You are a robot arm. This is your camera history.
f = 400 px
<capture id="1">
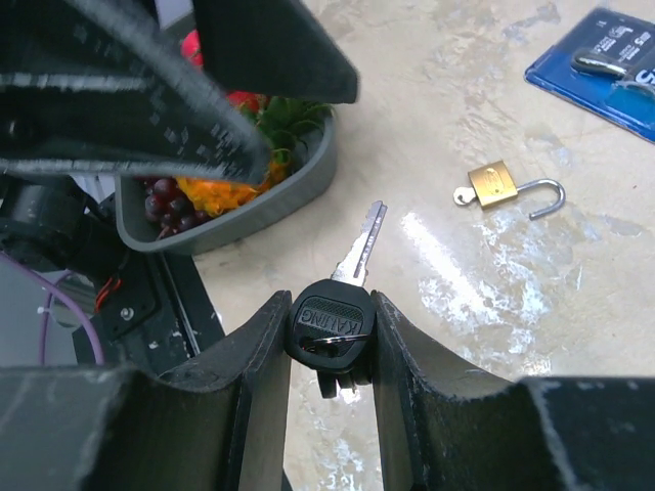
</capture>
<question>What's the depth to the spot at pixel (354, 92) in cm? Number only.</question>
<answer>16.6</answer>
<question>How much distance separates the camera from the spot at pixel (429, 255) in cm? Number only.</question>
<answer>35.3</answer>
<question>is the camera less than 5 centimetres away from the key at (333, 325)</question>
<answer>no</answer>
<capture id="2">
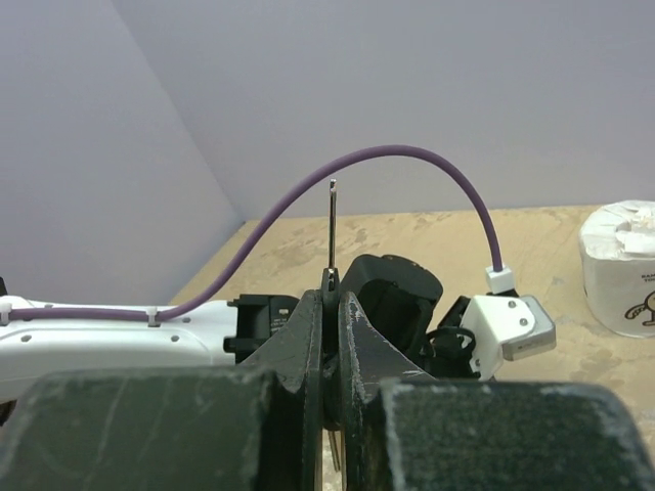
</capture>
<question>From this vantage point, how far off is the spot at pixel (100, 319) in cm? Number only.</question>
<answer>28.4</answer>
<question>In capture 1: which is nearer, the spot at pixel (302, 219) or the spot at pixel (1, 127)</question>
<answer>spot at pixel (1, 127)</answer>
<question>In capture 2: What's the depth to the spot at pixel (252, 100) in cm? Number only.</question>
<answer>82.2</answer>
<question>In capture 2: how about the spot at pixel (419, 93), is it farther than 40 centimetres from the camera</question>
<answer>yes</answer>
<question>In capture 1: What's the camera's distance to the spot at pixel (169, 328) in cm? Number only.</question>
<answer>41.7</answer>
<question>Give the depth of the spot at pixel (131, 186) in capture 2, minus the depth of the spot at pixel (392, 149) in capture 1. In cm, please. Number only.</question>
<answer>45.6</answer>
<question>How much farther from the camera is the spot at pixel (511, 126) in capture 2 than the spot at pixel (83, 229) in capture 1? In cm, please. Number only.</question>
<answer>20.9</answer>
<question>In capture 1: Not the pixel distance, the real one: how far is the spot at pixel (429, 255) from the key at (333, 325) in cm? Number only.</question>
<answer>25.6</answer>
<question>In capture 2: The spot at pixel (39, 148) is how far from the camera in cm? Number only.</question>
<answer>72.6</answer>
